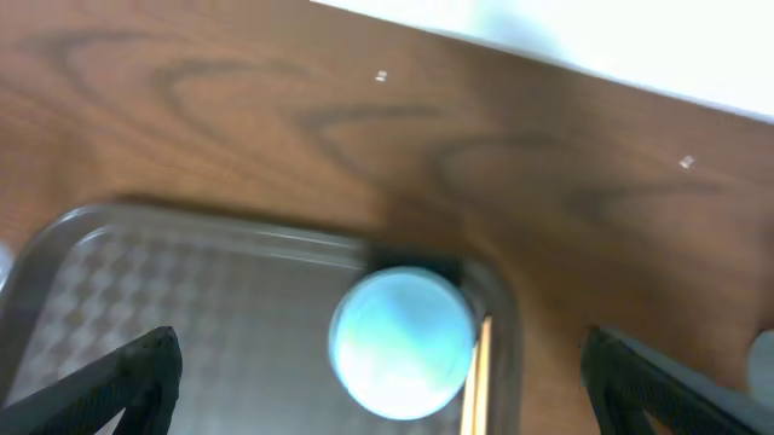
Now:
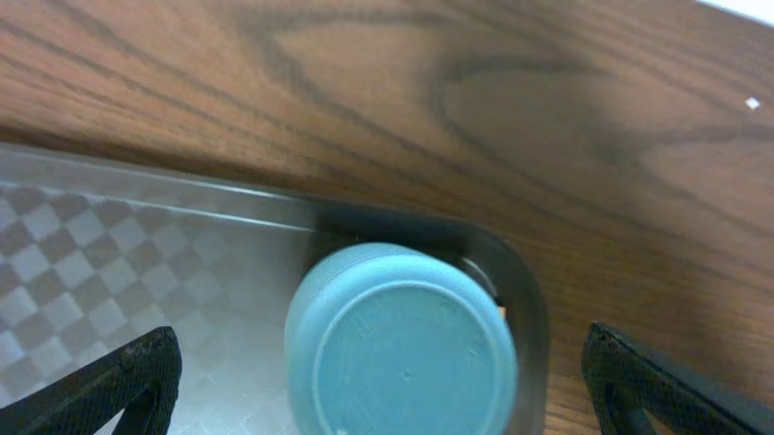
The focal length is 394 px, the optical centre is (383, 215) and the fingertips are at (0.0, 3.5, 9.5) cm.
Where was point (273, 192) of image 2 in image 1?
[322, 237]
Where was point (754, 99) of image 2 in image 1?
[687, 159]
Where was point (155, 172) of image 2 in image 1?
[239, 224]
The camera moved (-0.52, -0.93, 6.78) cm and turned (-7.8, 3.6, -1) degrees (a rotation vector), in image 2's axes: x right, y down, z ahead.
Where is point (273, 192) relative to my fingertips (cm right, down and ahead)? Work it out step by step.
Same point in image 1: (322, 237)
Lens distortion: small
Corrected for the turn = (322, 237) rotated by (7.8, -3.6, 1) degrees = (296, 182)
Parallax in x = 296 − 273 = 23 px
Pixels from centre = 296 − 383 = -87 px
Depth = (focal length × move right − pixels from centre × move ahead) ÷ parallax = (394 × (-0.52) − (-87) × 6.78) ÷ 23 = (-204.88 − (-589.86)) ÷ 23 = 384.98 ÷ 23 = 16.7 cm
Right of the camera = (x − centre x) × depth ÷ focal length = (273 − 383) × 16.7 ÷ 394 = -4.7 cm
Down from the camera = (y − centre y) × depth ÷ focal length = (192 − 215) × 16.7 ÷ 394 = -1.0 cm
From the fingertips = (right, down, depth) − fingertips = (-4.7, -1.0, 16.7) − (0.0, 3.5, 9.5) = (-4.7, -4.5, 7.2) cm
Is that point where the fingertips would close? no
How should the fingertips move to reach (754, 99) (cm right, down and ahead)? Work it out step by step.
Same point in image 1: (687, 159)
Lens distortion: small
Corrected for the turn = (687, 159) rotated by (7.8, -3.6, 1) degrees = (658, 112)
Parallax in x = 658 − 754 = -96 px
Pixels from centre = 658 − 383 = 275 px
Depth = (focal length × move right − pixels from centre × move ahead) ÷ parallax = (394 × (-0.52) − 275 × 6.78) ÷ (-96) = (-204.88 − 1864.5) ÷ (-96) = -2069.38 ÷ (-96) = 21.6 cm
Right of the camera ≈ 20.6 cm
Down from the camera ≈ -6.4 cm
From the fingertips = (right, down, depth) − fingertips = (20.6, -6.4, 21.6) − (0.0, 3.5, 9.5) = (20.6, -9.9, 12.1) cm
Is that point where the fingertips would close? no
